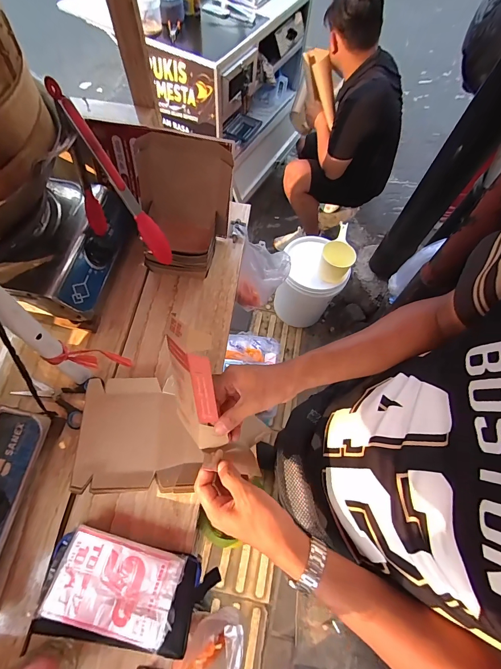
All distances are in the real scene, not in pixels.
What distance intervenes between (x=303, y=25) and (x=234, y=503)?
190.1 cm

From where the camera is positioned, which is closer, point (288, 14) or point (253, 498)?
point (253, 498)

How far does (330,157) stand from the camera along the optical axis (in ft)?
4.362

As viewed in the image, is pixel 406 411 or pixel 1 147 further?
pixel 1 147

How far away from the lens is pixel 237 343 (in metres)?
1.170

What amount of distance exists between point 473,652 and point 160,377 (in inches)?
20.86

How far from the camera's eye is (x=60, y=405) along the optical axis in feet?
1.837

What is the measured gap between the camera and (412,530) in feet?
1.003

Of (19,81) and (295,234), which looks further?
(295,234)

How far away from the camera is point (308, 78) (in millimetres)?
1304

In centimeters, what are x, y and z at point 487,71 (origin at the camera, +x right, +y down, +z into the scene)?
(67.6, -74.9, 90.4)

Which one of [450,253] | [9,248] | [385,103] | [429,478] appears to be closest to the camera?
[429,478]

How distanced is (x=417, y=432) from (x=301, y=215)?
1450 mm

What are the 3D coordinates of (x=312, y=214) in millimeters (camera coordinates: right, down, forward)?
(311, -599, 1584)

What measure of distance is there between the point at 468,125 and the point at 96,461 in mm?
1256

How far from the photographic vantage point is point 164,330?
642 mm

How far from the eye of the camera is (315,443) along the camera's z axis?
1.582 ft

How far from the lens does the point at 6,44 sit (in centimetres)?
38.3

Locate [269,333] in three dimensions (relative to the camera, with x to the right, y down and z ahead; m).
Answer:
(0.096, -0.004, 1.589)

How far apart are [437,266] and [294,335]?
2.525 ft

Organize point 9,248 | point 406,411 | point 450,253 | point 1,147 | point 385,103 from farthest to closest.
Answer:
point 385,103 → point 450,253 → point 9,248 → point 1,147 → point 406,411

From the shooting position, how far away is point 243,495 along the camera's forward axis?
368 mm

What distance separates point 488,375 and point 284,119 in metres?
1.800
